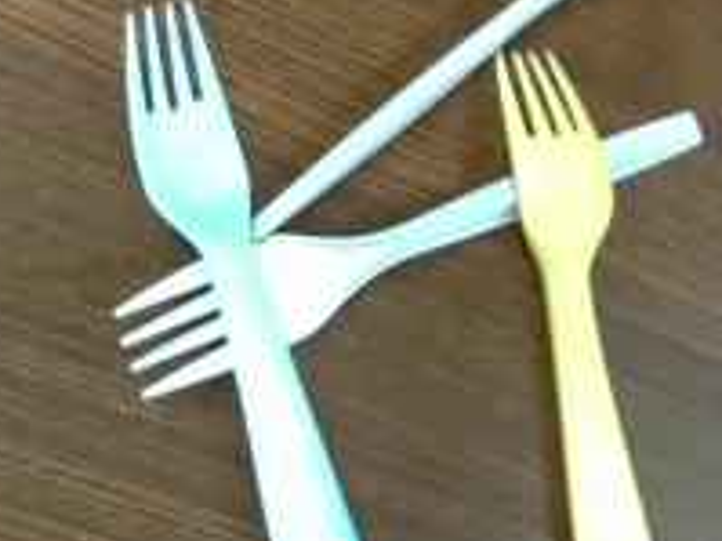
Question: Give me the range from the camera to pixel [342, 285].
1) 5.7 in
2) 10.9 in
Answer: 2

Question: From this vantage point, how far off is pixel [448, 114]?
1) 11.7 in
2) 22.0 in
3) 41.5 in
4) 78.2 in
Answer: 1

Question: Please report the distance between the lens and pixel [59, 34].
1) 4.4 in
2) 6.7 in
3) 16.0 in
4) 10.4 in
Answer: 4

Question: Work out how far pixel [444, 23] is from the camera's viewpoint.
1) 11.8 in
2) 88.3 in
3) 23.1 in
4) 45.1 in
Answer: 1

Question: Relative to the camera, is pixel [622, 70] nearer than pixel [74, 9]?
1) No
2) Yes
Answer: 1

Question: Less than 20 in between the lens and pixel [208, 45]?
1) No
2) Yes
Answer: 2

